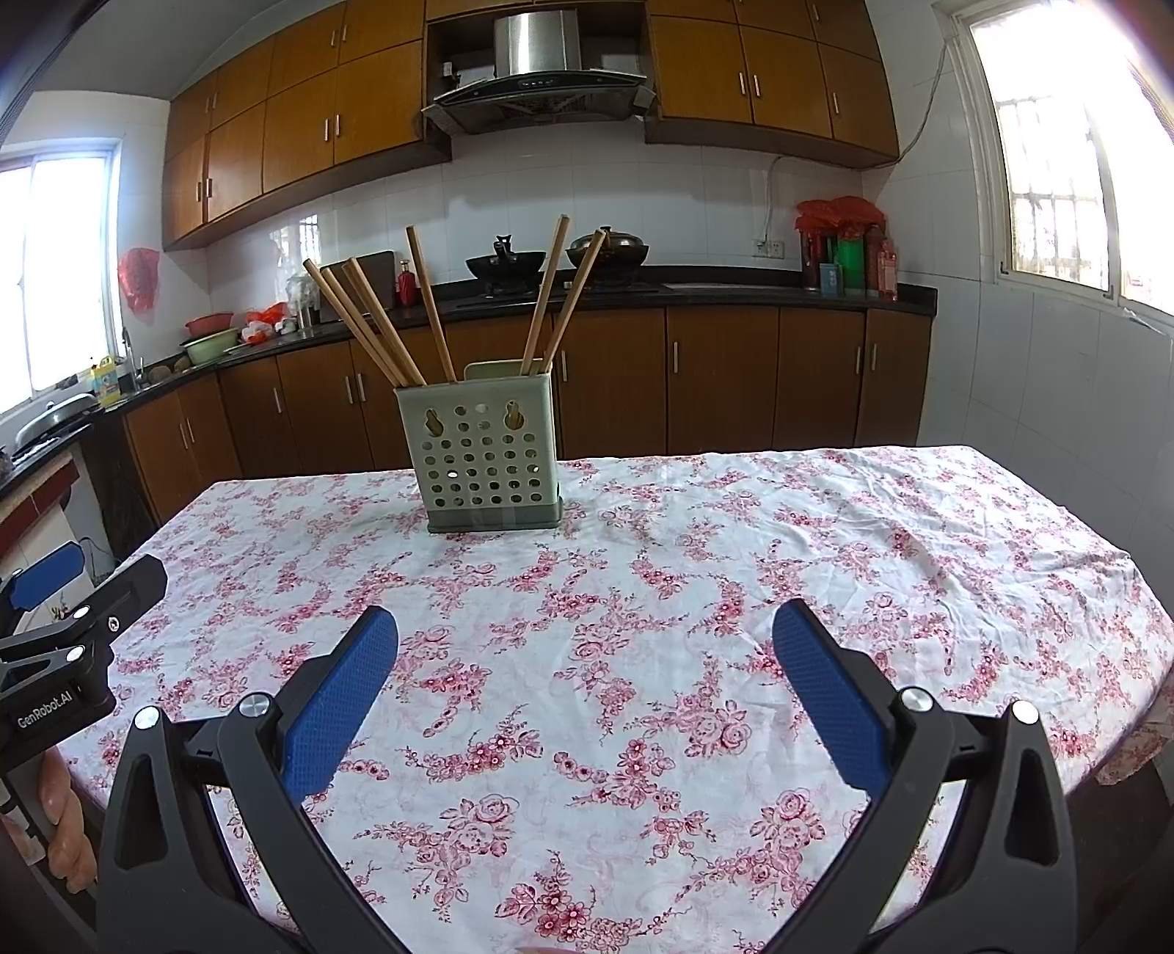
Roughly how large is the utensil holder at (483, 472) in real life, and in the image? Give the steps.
True span ≈ 15.9 cm
Edges: (471, 364), (486, 530)
Apparent span = √((486 - 471)² + (530 - 364)²) = 167 px
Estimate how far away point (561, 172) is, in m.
1.733
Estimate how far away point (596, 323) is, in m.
1.483
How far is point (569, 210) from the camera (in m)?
1.810
